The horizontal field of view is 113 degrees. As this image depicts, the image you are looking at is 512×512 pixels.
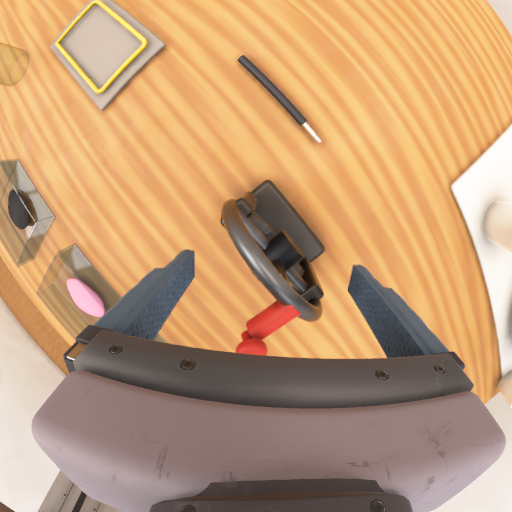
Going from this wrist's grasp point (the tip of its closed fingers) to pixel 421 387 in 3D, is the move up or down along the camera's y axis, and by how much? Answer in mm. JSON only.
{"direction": "down", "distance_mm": 27}

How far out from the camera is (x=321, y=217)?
27.3 centimetres

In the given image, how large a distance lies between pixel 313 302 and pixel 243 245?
0.085m

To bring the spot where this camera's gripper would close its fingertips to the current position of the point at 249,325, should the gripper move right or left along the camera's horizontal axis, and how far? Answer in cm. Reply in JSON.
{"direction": "left", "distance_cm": 1.8}

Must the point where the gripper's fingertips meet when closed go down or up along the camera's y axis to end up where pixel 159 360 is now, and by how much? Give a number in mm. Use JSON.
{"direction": "down", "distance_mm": 18}

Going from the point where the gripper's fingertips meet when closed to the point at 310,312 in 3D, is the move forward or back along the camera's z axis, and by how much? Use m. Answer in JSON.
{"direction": "back", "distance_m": 0.047}

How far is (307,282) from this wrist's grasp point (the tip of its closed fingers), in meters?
0.032

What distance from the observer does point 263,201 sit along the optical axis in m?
0.256

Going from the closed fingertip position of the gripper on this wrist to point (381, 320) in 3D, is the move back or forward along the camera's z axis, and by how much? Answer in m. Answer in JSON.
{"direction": "back", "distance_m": 0.069}

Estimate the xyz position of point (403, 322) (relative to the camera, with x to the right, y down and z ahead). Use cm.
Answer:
(7.7, 3.5, 11.7)

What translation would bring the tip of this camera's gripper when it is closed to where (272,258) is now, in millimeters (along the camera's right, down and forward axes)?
(-2, -10, -21)

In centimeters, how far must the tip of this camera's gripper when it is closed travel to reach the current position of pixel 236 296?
11.3

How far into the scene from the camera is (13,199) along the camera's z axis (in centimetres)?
26.4

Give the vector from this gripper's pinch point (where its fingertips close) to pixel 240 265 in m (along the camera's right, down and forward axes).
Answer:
(-0.032, -0.001, 0.087)

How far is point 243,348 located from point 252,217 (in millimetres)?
118

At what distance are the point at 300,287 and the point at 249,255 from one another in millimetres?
77

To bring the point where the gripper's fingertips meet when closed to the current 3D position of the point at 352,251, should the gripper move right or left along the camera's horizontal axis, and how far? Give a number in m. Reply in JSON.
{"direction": "right", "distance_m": 0.097}

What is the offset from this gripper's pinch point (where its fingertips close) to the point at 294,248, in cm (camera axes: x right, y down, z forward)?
(1.3, -1.8, -2.4)

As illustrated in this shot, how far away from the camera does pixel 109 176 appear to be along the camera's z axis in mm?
268

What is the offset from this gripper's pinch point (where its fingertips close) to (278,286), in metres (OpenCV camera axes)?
(-0.001, 0.005, -0.062)
